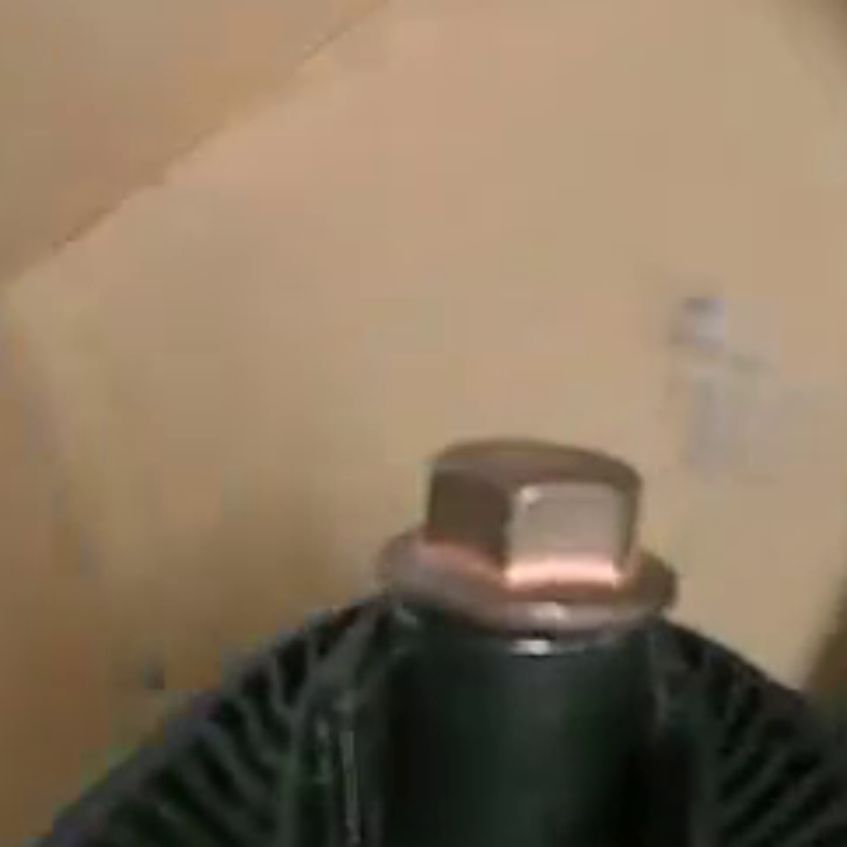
Let's figure out how wide the copper-coloured bolt at (523,547) is.
~2 cm
